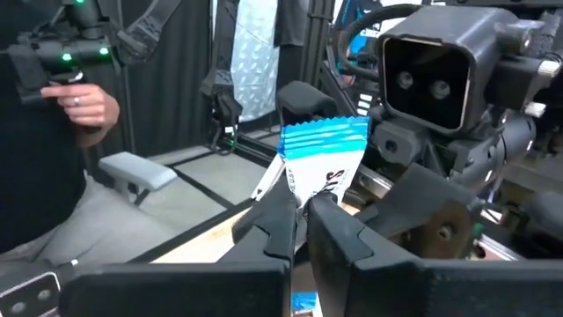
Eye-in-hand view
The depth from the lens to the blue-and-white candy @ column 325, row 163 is 0.096m.
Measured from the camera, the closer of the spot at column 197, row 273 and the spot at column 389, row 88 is the spot at column 197, row 273.
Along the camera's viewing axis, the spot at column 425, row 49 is 0.121m out.
